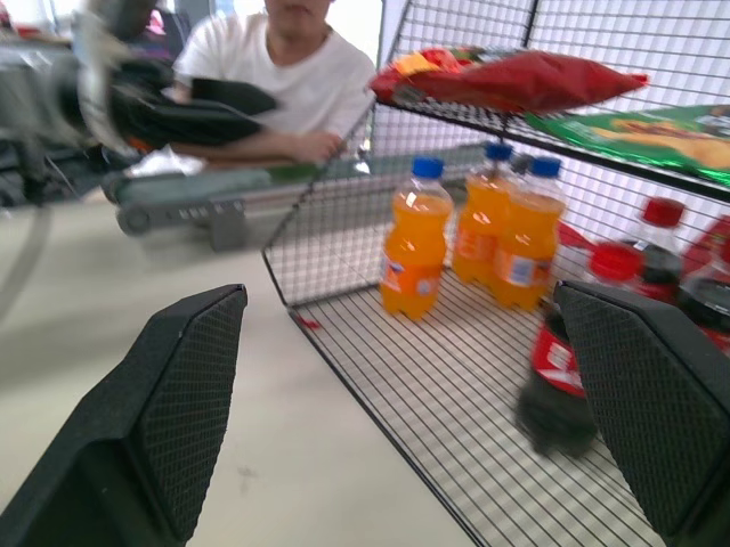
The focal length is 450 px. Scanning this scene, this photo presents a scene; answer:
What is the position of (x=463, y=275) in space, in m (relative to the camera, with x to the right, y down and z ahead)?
(0.126, 0.003, 0.541)

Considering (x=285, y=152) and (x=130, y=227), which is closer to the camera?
(x=130, y=227)

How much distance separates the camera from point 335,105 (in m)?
1.03

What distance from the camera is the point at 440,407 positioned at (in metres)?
0.35

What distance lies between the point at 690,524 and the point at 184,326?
0.264ft

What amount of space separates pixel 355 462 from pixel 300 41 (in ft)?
2.82

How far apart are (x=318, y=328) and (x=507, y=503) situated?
22.1 cm

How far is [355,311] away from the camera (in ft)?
1.52

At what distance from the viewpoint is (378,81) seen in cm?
35.8

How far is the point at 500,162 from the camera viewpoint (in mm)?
492

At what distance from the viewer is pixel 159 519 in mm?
65

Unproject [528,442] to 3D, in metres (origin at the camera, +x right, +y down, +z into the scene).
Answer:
(0.124, 0.125, 0.327)

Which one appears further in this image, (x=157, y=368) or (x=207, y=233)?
(x=207, y=233)

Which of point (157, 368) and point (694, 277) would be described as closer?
point (157, 368)

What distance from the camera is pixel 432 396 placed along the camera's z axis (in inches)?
14.30

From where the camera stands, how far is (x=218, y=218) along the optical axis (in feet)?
1.79

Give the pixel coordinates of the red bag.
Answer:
(513,80)

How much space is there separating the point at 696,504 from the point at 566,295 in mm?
46
